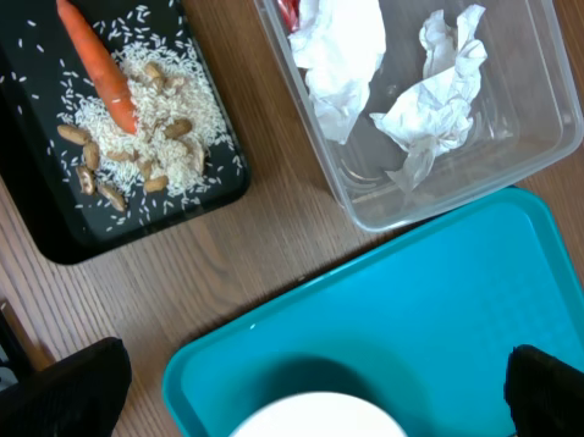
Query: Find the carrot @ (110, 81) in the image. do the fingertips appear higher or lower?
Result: Lower.
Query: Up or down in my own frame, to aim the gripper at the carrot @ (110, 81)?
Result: Up.
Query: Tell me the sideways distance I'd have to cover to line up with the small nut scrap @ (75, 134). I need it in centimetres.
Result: 21.3 centimetres to the left.
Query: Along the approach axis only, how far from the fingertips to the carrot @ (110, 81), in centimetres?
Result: About 26.6 centimetres.
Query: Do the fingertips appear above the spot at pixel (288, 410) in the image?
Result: Yes.
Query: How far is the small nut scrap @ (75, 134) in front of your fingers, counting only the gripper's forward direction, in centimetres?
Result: About 26.9 centimetres.
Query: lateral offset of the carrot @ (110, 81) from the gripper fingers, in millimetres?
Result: 170 millimetres to the left.
